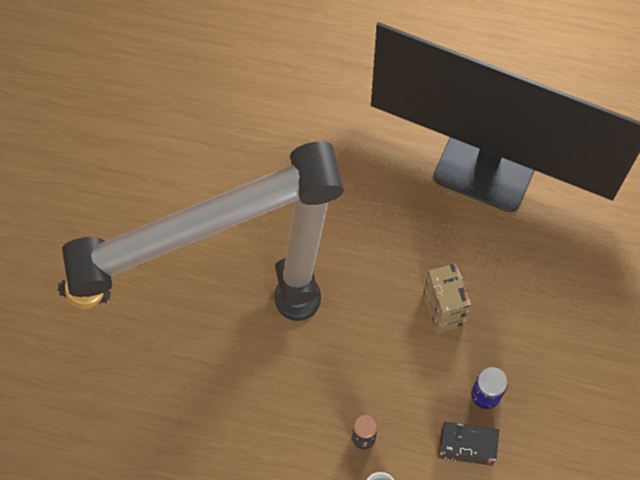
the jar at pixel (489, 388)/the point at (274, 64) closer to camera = The jar at pixel (489, 388)
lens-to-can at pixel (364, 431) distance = 2.7 m
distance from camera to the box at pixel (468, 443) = 2.7 m
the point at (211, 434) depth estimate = 2.8 m
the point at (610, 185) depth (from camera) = 2.8 m
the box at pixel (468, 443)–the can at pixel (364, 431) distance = 0.2 m
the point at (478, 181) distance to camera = 3.0 m
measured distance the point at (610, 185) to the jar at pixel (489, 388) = 0.5 m
